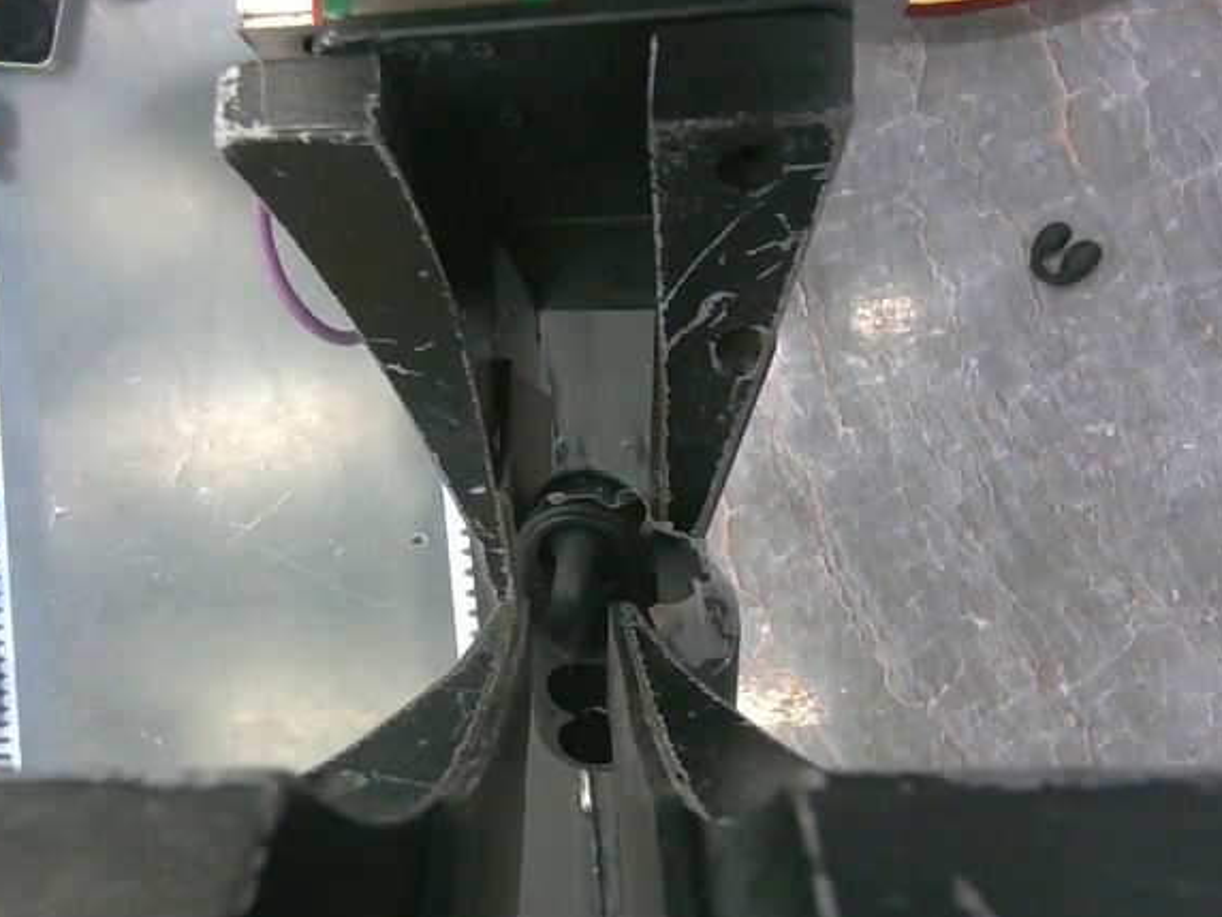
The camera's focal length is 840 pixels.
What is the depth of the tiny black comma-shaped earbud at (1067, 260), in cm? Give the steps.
Real size ≈ 2.6 cm
Endpoints: (1034, 239), (1088, 274)
Apparent size = sqrt((1088 - 1034)^2 + (274 - 239)^2) = 64 px
Depth = focal length * real size / apparent size = 840 * 2.6 / 64 = 34.1 cm
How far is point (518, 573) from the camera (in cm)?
15.4
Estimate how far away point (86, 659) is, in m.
0.536
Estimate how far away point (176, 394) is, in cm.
51.5
